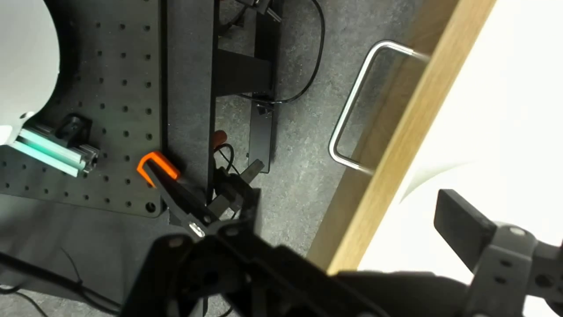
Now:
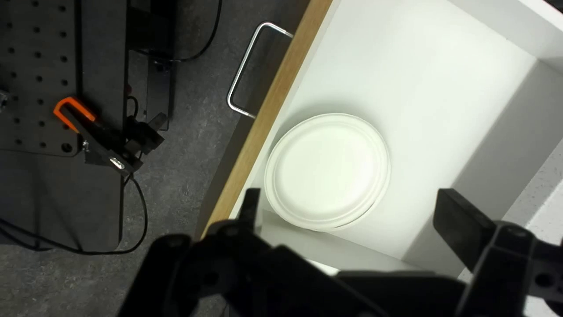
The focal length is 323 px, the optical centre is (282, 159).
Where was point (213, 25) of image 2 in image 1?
[315, 63]
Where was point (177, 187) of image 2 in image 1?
[278, 231]
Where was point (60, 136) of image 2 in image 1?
[145, 195]
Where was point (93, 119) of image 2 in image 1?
[175, 177]
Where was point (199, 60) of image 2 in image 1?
[301, 100]
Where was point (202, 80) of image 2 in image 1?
[303, 120]
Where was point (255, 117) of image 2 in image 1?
[371, 174]
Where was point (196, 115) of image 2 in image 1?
[298, 156]
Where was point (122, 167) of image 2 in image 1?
[204, 233]
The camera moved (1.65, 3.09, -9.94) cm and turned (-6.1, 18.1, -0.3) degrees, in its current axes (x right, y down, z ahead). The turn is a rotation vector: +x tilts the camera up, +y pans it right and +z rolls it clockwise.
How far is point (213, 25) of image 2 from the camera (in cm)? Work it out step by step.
Same point in image 1: (315, 63)
Lens distortion: small
With the camera's turn undone = (315, 63) rotated by (6.1, -18.1, 0.3) degrees = (212, 22)
Parallax in y = 22 - 25 = -3 px, too small to triangulate
Depth ≈ 104.1 cm
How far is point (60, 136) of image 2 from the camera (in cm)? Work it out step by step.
Same point in image 1: (145, 195)
Lens distortion: small
With the camera's turn undone = (145, 195) rotated by (6.1, -18.1, 0.3) degrees = (2, 163)
Parallax in x = 2 - 60 = -58 px
Pixels from centre = 2 - 282 = -280 px
Depth = (focal length · move right - pixels from centre · move ahead) / parallax = (323 · 1.65 - (-280) · (-9.94)) / (-58) = (532.95 - 2783.2) / (-58) = -2250.25 / (-58) = 38.8 cm
